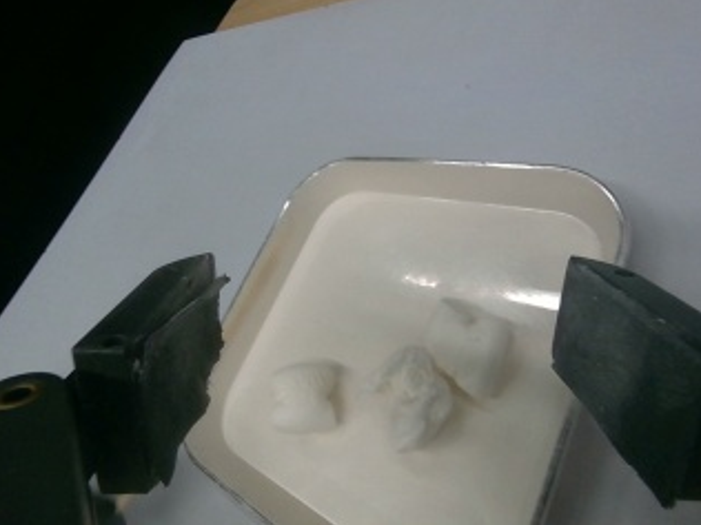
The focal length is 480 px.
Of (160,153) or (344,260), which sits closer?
(344,260)

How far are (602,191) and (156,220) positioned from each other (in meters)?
0.289

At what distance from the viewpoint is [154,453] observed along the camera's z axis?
6.9 centimetres

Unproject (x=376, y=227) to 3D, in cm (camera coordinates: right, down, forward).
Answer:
(1.2, -1.6, 22.4)

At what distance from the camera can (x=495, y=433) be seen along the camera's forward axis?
155 mm

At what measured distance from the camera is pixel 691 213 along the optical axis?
15.7 centimetres

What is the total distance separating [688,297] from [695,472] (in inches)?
3.82

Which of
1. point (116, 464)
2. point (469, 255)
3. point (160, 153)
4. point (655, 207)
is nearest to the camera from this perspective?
point (116, 464)

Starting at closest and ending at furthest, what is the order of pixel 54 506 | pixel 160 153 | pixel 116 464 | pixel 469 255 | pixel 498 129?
pixel 54 506, pixel 116 464, pixel 469 255, pixel 498 129, pixel 160 153

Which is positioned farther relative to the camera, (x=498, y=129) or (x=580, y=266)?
(x=498, y=129)

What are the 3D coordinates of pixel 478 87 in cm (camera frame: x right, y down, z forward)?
(6.2, -8.6, 23.6)

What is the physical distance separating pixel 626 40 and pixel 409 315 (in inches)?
5.79

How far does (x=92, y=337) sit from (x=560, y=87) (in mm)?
210

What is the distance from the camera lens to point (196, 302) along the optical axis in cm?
8.5

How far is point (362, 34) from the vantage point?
1.031 ft

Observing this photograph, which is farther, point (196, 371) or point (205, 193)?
point (205, 193)

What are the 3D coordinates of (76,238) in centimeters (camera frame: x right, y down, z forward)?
(-23.1, -2.1, 40.0)

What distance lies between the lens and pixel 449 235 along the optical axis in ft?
0.657

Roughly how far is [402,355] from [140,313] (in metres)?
0.109

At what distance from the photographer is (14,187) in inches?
21.81

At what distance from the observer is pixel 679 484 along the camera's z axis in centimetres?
6.9

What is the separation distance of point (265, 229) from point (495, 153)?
129mm

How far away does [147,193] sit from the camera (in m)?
0.369
